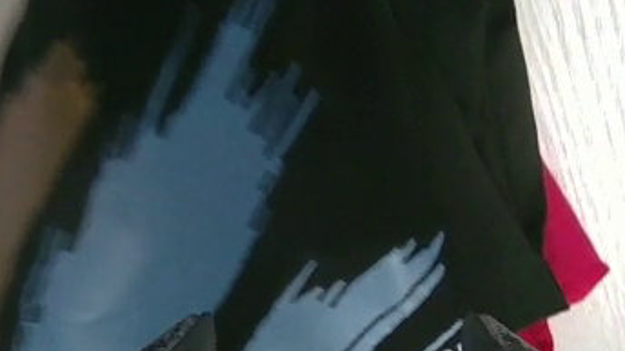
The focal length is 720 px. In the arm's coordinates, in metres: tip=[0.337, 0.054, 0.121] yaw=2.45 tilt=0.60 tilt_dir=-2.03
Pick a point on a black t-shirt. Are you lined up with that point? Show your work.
Black t-shirt: pixel (109, 80)
Where the gripper would land if lowered vertically: (362, 225)
Error right in the picture ≈ -0.069 m
Error up in the picture ≈ 0.041 m
Picture right, in the arm's axes = (cos(yaw), sin(yaw)) = (cos(2.45), sin(2.45)) = (-0.770, 0.638)
Picture up, in the arm's axes = (-sin(yaw), cos(yaw)) = (-0.638, -0.770)
Move = error right × picture right + error up × picture up = -0.069 × (-0.770, 0.638) + 0.041 × (-0.638, -0.770) = (0.027, -0.076) m
New position = tip + move = (0.337, 0.054) + (0.027, -0.076) = (0.364, -0.022) m
Distance to move = √(0.027² + (-0.076)²) = 0.081 m
Lined up (within 0.02 m)? 0.081 ≥ 0.02, so no
